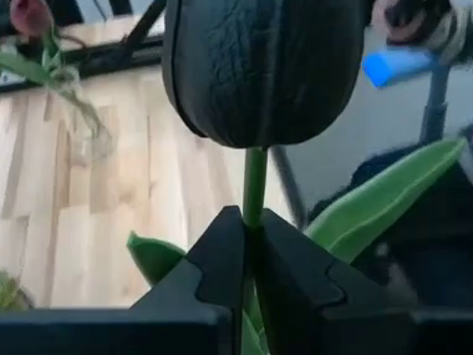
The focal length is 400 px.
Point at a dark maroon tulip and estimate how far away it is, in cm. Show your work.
Location: (29, 11)
Opposite edges: (15, 28), (42, 0)
Span in pixels = √((42 - 15)² + (28 - 0)²) = 39 px
Real span ≈ 3.7 cm
Distance from the camera = focal length × real span / span in pixels = 400 × 3.7 / 39 = 37.9 cm
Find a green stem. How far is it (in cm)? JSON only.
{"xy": [255, 162], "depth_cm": 9.3}
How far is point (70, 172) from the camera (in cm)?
64.4
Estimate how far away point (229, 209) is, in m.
0.103
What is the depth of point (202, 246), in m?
0.080
